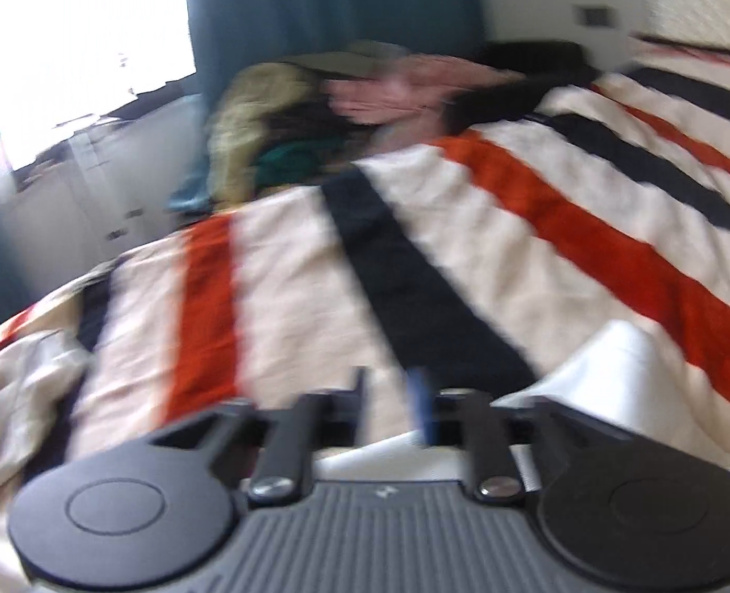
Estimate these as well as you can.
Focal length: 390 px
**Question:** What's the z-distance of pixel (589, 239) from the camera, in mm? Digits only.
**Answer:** 348

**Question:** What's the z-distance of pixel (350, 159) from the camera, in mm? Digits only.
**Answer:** 1172

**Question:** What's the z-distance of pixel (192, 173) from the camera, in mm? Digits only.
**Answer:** 1371

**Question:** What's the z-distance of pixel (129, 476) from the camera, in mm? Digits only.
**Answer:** 55

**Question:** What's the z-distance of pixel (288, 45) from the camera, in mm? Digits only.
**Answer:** 1305

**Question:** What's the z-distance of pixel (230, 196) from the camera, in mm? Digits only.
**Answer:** 1160

